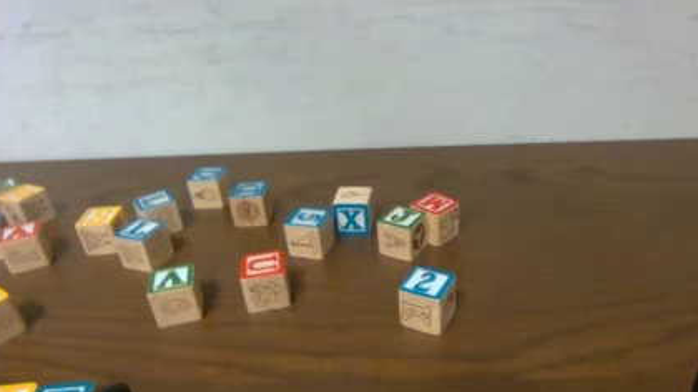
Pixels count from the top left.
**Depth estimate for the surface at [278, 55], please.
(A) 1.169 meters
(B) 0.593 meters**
B

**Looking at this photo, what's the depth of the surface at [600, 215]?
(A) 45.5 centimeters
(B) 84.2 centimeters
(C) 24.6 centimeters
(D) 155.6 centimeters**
A

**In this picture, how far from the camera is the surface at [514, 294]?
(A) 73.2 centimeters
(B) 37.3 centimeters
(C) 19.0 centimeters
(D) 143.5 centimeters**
B

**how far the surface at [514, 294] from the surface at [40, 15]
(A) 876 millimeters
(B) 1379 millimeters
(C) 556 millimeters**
C

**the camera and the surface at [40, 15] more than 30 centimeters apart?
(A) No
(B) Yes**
B

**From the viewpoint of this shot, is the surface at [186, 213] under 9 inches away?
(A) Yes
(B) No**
B

